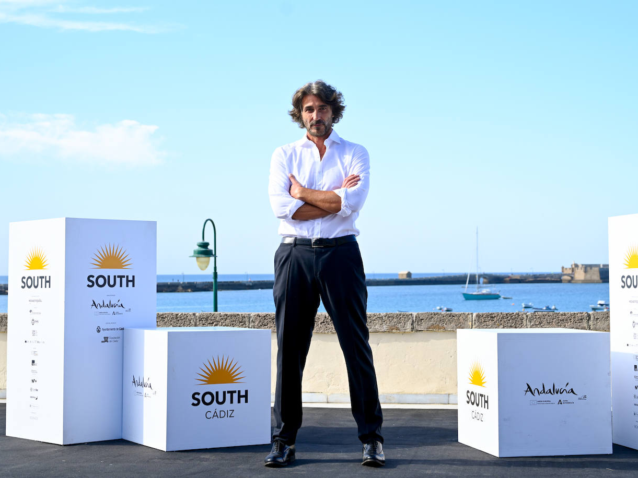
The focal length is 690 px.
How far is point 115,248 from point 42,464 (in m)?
1.39

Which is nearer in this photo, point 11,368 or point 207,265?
point 11,368

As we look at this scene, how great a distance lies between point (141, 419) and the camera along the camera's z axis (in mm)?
4234

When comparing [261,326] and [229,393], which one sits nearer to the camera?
[229,393]

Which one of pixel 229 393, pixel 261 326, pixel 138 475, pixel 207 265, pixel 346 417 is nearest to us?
pixel 138 475

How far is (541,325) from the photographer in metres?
5.91

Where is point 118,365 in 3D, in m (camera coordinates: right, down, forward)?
(-1.28, 0.81, 4.46)

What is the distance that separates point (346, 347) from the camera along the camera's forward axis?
3762 millimetres

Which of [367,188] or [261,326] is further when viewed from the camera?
[261,326]

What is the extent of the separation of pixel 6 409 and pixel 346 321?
294 centimetres

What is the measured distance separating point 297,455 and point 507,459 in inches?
45.6

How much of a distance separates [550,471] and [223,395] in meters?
1.89

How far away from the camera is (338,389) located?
6.05 meters

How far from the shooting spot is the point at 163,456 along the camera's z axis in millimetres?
3874

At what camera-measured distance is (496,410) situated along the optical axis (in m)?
3.79

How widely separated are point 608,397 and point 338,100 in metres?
2.30

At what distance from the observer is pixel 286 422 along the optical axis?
12.4ft

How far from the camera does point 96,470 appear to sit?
3.53m

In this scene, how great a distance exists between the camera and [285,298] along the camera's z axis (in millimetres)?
3758

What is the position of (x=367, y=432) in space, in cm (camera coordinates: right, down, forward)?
(26, 103, 370)

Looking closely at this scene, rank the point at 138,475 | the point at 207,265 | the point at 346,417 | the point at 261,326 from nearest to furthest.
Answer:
the point at 138,475
the point at 346,417
the point at 261,326
the point at 207,265

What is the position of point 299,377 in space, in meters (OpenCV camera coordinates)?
(-0.11, 0.77, 3.86)

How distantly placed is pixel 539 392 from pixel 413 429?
115 centimetres
